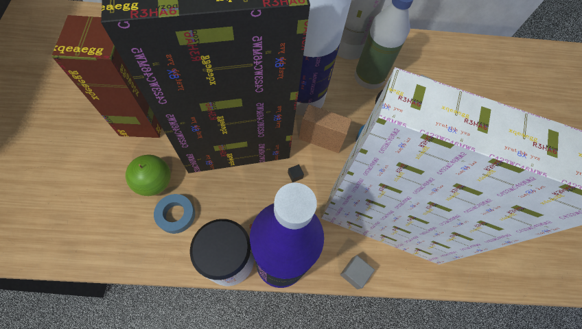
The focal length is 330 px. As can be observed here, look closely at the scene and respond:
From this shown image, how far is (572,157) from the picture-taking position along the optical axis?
253 millimetres

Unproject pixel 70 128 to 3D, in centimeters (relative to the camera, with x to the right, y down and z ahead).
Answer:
(-38.4, -6.3, 57.6)

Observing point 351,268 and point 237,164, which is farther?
point 237,164

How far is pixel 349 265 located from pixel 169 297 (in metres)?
0.911

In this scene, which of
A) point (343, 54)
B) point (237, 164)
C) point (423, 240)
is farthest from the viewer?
point (343, 54)

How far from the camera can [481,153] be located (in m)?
0.250

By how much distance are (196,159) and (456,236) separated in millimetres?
378

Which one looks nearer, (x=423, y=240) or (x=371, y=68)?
(x=423, y=240)

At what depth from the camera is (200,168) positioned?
54.9 cm

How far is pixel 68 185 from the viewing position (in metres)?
0.535

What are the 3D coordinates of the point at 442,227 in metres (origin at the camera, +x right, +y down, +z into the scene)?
(0.179, 0.074, 0.392)

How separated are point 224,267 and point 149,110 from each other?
0.288 metres

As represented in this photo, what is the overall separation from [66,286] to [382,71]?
1.010 meters

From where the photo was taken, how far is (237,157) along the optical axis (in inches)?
21.06

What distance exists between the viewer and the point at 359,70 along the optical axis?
2.062ft

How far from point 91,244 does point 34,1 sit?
1.802ft

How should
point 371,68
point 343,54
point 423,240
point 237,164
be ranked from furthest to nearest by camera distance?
point 343,54
point 371,68
point 237,164
point 423,240

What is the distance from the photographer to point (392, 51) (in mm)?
559

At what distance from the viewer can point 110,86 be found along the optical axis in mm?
447

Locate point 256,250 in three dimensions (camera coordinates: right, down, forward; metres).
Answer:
(-0.034, 0.084, 0.321)

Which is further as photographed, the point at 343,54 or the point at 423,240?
the point at 343,54

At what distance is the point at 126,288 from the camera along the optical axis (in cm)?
116.6

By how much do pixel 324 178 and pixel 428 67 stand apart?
339 millimetres
